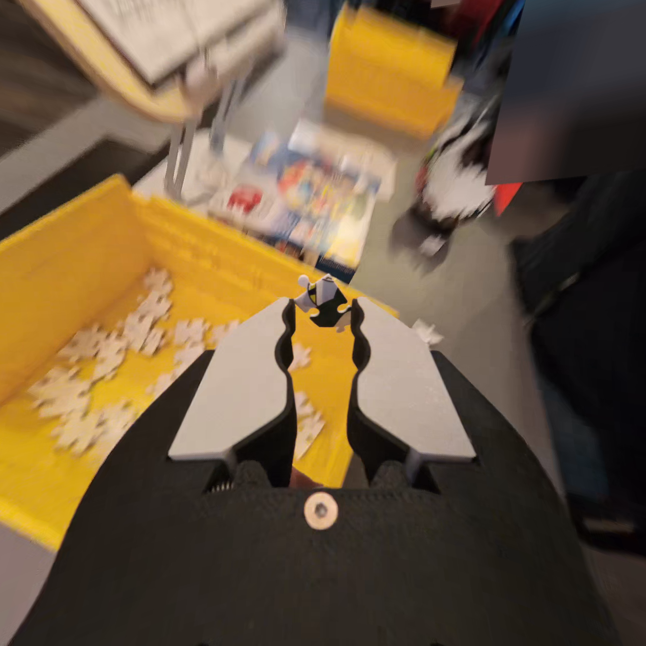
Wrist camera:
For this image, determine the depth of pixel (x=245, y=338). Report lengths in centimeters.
It's roughly 10cm from the lens.
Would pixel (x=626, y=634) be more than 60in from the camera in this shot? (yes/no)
no
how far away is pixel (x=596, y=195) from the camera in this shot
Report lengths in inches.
I'd say 14in.
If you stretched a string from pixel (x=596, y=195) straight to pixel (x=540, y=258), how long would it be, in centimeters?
Around 9cm.
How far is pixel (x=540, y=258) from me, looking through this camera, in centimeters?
I'd say 41cm.
